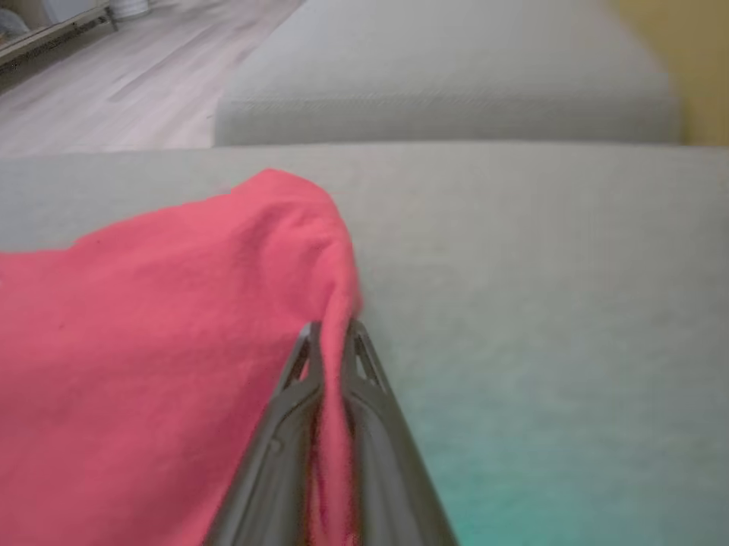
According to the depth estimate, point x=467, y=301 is 151 mm from the camera.
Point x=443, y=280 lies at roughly 160 mm from the camera.
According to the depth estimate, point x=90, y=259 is 157 mm from the camera.
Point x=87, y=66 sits 1854 mm from the camera.
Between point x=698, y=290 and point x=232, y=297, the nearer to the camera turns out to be point x=232, y=297.
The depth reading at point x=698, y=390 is 124 mm.
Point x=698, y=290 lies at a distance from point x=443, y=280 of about 98 mm.
